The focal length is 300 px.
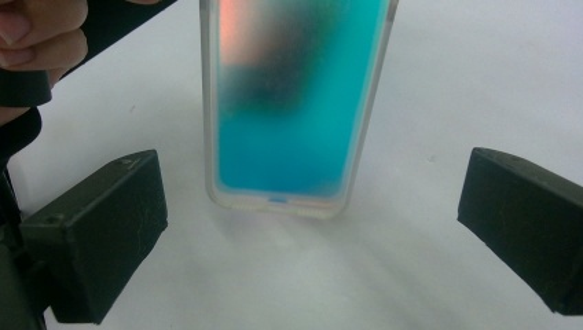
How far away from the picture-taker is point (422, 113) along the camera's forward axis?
0.670 ft

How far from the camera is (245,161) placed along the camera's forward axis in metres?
0.141

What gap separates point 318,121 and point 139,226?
0.082 m

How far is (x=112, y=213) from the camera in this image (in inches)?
2.55

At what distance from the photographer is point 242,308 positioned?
0.543 feet

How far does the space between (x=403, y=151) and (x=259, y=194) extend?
0.101 meters

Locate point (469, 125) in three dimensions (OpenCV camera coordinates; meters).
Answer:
(0.114, -0.025, 0.190)

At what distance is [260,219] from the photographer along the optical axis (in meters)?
0.193

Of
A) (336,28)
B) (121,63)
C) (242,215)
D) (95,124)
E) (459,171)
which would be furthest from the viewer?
(121,63)

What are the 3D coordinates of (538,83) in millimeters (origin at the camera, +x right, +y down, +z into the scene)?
(161, -53, 193)

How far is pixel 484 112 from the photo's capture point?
0.629 feet

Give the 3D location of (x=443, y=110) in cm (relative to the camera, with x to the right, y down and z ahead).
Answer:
(10.3, -3.6, 20.1)

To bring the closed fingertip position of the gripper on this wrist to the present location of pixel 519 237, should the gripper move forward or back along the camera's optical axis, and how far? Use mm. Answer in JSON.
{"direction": "back", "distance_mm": 40}

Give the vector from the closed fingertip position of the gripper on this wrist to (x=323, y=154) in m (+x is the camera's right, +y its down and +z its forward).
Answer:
(0.006, -0.011, 0.026)

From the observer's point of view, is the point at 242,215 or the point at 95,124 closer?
the point at 242,215

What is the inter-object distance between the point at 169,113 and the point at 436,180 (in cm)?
23.3

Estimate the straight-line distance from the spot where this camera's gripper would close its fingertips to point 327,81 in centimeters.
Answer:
4.3

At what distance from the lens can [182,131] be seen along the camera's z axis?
0.261 meters

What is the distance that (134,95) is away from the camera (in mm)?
313

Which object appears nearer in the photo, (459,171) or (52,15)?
(52,15)

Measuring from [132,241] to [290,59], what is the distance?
0.284 ft

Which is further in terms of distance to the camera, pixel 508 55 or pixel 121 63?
pixel 121 63

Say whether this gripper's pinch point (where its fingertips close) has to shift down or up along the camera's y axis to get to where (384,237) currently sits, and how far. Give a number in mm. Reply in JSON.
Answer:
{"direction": "down", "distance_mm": 34}

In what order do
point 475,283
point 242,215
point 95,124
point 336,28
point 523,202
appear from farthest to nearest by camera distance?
1. point 95,124
2. point 242,215
3. point 475,283
4. point 336,28
5. point 523,202

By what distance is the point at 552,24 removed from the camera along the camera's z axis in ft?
0.711

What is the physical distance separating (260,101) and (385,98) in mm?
126
